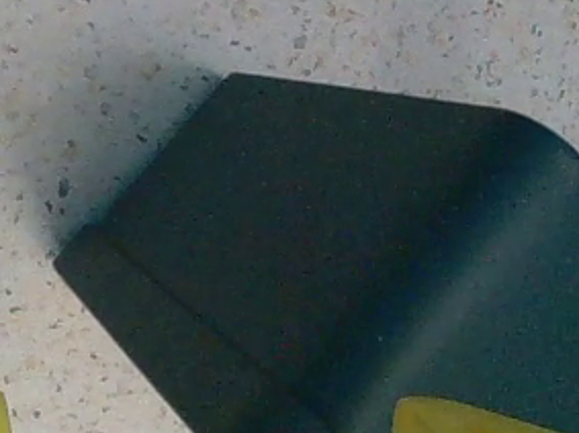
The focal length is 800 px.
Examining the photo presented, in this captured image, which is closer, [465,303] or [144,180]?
[465,303]

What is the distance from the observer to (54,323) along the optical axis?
0.23 m

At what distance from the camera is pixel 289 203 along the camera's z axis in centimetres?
16.4

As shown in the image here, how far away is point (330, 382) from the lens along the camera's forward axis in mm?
127

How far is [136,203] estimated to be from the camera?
0.21 metres

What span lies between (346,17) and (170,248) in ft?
0.35

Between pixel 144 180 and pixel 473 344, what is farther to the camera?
pixel 144 180

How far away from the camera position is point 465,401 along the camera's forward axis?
13.6cm

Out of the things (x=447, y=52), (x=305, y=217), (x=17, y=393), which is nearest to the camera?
(x=305, y=217)

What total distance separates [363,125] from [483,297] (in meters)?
0.05

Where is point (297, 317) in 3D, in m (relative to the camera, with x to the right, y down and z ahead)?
(0.001, 0.017, 0.138)

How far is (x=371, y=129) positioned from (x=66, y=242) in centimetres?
10.5

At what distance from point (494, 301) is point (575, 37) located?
197mm

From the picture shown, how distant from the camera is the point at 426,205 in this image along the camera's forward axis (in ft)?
0.45

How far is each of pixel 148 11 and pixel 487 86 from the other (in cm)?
12.8

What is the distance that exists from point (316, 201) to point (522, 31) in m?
0.16

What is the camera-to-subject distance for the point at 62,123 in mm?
216

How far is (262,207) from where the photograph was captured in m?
0.17

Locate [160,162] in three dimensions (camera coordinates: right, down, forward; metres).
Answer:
(-0.037, -0.016, 0.224)

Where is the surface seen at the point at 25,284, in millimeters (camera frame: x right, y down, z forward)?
(-75, 20, 223)

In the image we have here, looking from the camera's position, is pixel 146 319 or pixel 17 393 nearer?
pixel 146 319

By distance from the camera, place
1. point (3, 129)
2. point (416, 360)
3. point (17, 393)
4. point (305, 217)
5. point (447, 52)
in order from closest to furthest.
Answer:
point (416, 360) < point (305, 217) < point (3, 129) < point (17, 393) < point (447, 52)

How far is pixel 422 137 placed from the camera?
14.9cm
